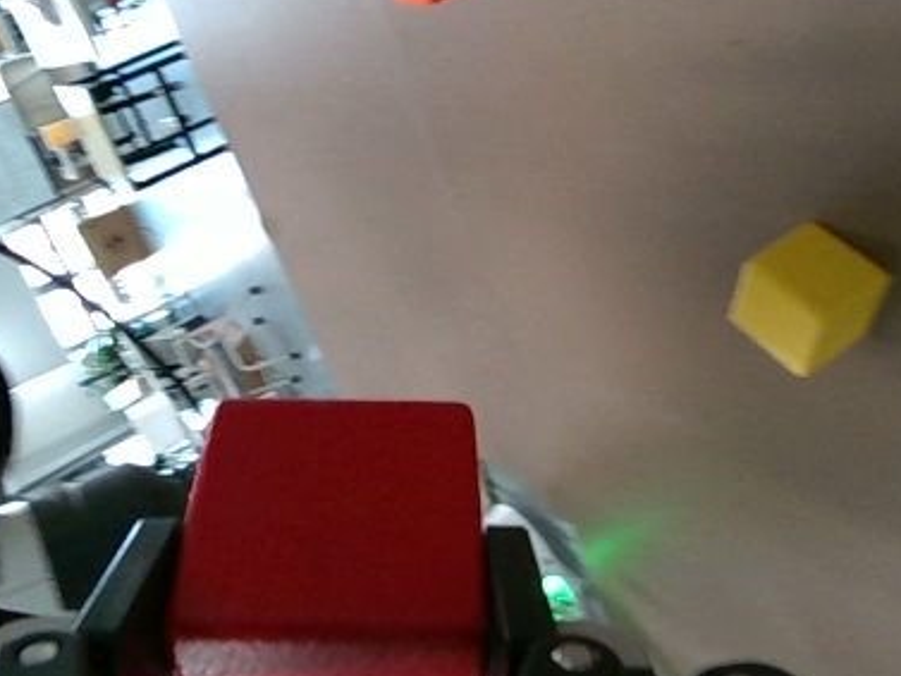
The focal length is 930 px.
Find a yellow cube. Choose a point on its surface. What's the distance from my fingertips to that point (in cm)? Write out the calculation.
Where the fingertips would meet: at (339, 574), depth ≈ 16.4 cm
Yellow cube: at (806, 295), depth ≈ 45.4 cm
Ahead = object depth − fingertip depth = 45.4 − 16.4 = 29.0 cm
Right of the fingertips ≈ 21.1 cm
Down from the fingertips ≈ -3.2 cm
Straight-line distance = √(ahead² + right² + down²) = √(29.0² + 21.1² + (-3.2)²) = 36.0 cm
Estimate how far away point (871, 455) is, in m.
0.526
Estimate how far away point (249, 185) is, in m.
1.587
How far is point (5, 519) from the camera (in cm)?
28.6
